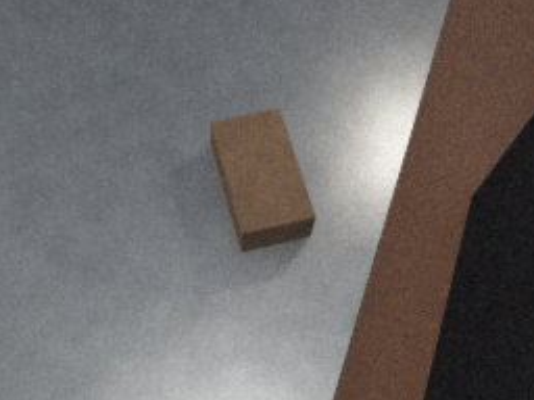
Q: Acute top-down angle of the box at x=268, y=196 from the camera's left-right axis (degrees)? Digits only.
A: 74
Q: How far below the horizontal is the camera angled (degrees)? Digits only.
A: 62
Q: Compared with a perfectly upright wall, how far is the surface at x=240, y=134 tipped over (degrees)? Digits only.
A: 90
